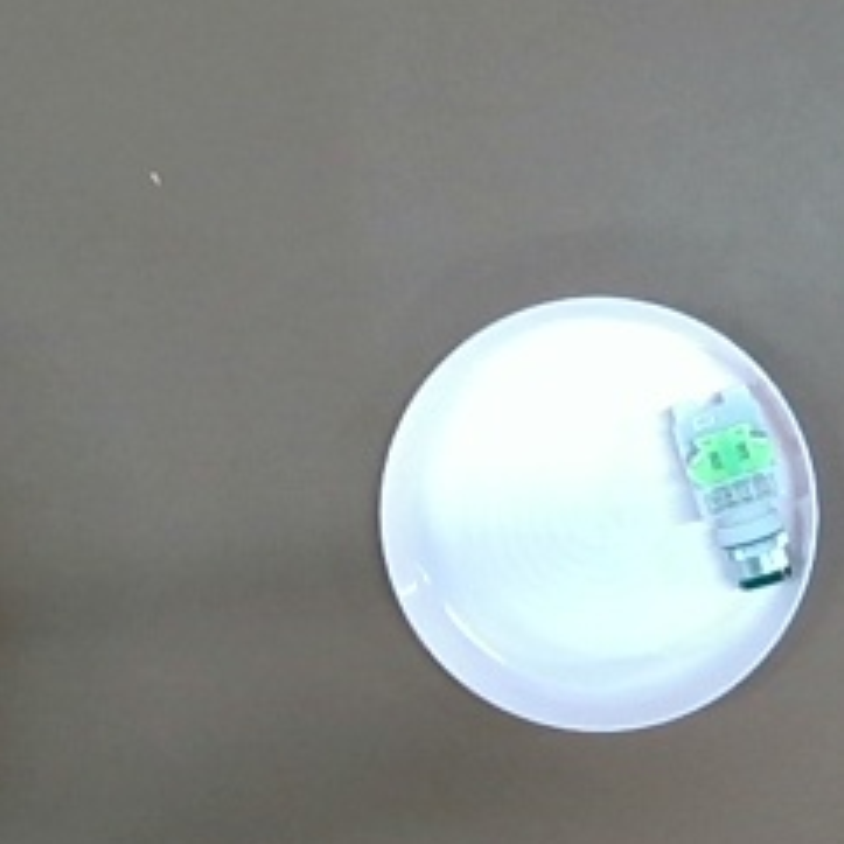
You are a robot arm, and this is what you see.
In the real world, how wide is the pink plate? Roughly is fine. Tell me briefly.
Approximately 18 cm.
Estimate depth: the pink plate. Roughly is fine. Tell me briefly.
Depth: 59 cm.
